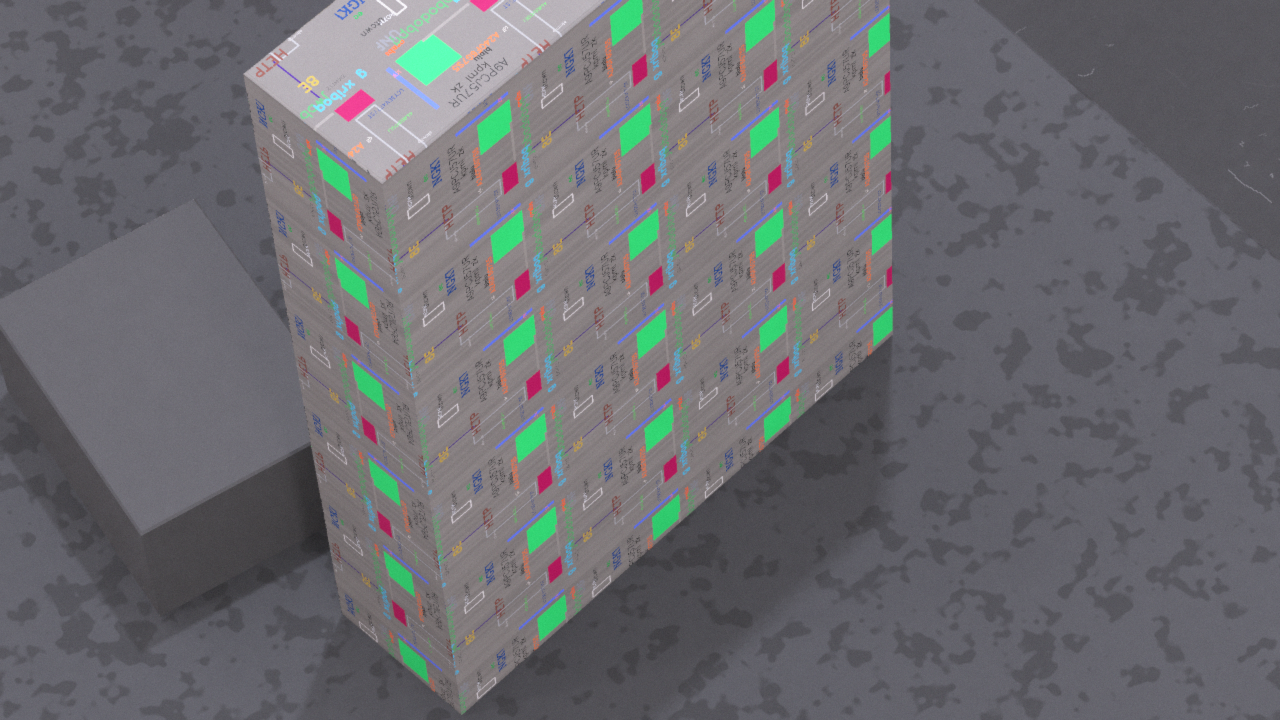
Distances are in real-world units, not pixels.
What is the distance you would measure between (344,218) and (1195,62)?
1207 millimetres

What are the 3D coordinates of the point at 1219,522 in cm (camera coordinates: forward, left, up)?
(164.1, -18.8, -5.3)

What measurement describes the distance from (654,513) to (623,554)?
0.055ft

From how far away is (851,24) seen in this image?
60.29 inches

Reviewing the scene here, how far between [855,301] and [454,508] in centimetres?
19.0

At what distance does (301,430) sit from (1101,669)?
26.7 cm

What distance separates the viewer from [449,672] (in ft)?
5.234

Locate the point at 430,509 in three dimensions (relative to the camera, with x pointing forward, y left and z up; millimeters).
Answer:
(1513, 63, -45)

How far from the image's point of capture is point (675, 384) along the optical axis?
1.587 meters

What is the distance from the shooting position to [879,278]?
165.4cm

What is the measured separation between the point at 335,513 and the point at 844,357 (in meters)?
0.193

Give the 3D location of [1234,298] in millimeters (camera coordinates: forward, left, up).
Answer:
(1691, -199, 21)

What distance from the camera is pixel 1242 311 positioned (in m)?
1.688

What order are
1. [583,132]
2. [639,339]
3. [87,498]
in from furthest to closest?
[87,498], [639,339], [583,132]

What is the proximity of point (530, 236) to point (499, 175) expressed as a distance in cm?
3.9

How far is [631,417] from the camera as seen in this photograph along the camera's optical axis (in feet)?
5.176

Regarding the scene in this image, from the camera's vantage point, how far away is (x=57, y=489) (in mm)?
1670

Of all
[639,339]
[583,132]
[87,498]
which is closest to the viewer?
[583,132]

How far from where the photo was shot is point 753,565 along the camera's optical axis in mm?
1640

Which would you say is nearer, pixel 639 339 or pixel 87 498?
pixel 639 339

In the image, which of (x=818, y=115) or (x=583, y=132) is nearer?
(x=583, y=132)

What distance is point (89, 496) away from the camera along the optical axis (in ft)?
5.410

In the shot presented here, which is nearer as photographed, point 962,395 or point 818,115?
point 818,115
